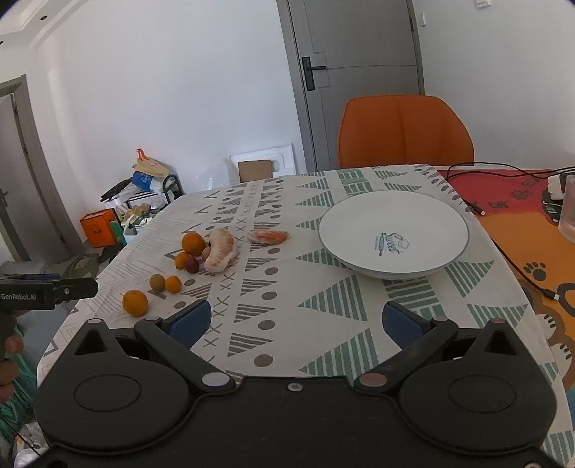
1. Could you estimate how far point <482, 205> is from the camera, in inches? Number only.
16.4
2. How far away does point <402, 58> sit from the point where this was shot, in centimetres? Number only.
137.1
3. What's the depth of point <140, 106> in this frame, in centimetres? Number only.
163.1
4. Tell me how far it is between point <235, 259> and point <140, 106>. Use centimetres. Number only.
194.7
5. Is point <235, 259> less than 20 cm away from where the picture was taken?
no
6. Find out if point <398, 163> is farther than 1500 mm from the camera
no
